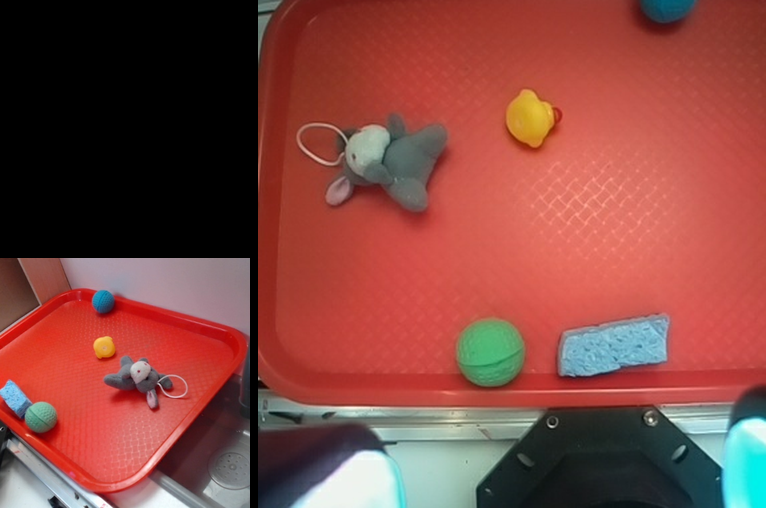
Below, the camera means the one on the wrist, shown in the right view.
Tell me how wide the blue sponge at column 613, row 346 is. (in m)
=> Looks like 0.027 m.
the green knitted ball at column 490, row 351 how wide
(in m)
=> It measures about 0.039 m.
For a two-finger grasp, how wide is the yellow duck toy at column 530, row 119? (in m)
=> Just about 0.032 m.
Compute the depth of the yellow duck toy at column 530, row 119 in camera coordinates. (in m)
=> The depth is 0.268 m.
